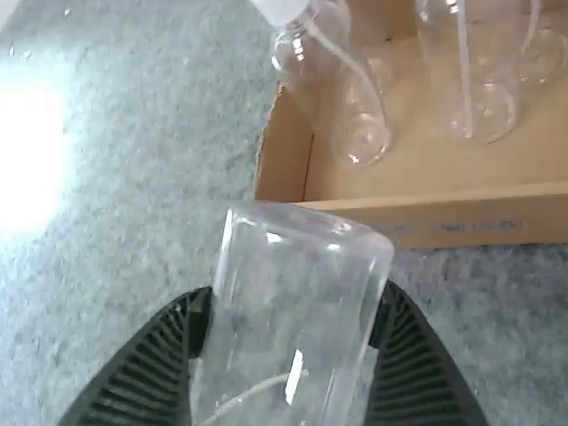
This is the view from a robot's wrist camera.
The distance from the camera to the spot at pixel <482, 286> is 0.23 m.
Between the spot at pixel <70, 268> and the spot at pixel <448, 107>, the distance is 0.31 m.
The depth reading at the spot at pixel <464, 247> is 0.24 m.
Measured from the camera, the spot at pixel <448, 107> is 0.27 m away.
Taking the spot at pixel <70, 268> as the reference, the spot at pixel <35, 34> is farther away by 0.23 m.
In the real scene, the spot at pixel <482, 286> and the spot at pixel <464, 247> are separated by 0.02 m, point to point.
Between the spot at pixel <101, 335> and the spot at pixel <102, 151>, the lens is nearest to the spot at pixel <101, 335>.
